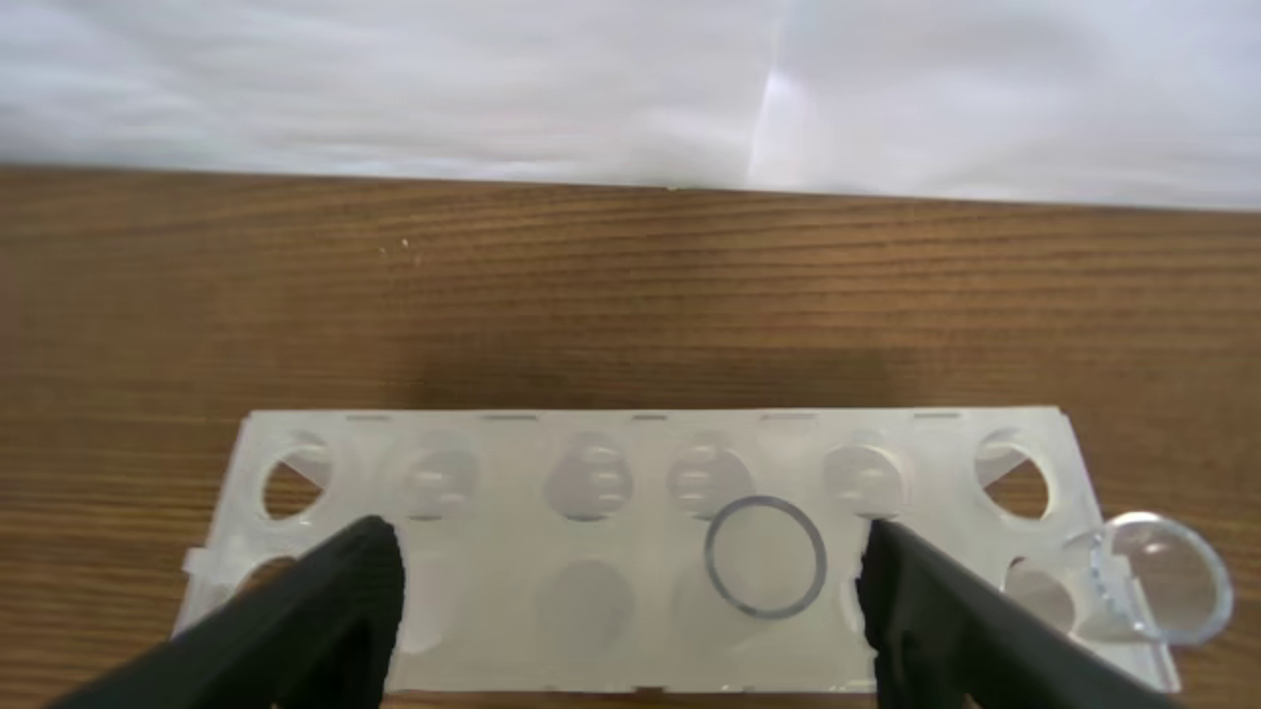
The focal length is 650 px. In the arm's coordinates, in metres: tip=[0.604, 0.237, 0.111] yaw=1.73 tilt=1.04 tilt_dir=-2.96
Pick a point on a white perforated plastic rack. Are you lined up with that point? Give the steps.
White perforated plastic rack: at (548, 505)
Spot straight below the gripper: (634, 598)
Error right in the picture ≈ -0.018 m
Error up in the picture ≈ 0.017 m
Picture right, in the arm's axes = (cos(yaw), sin(yaw)) = (cos(1.73), sin(1.73)) = (-0.159, 0.987)
Picture up, in the arm's axes = (-sin(yaw), cos(yaw)) = (-0.987, -0.159)
Move = error right × picture right + error up × picture up = -0.018 × (-0.159, 0.987) + 0.017 × (-0.987, -0.159) = (-0.014, -0.020) m
New position = tip + move = (0.604, 0.237) + (-0.014, -0.020) = (0.590, 0.217) m
Length of the move = √((-0.014)² + (-0.020)²) = 0.024 m
Lined up (within 0.02 m)? 0.024 ≥ 0.02, so no
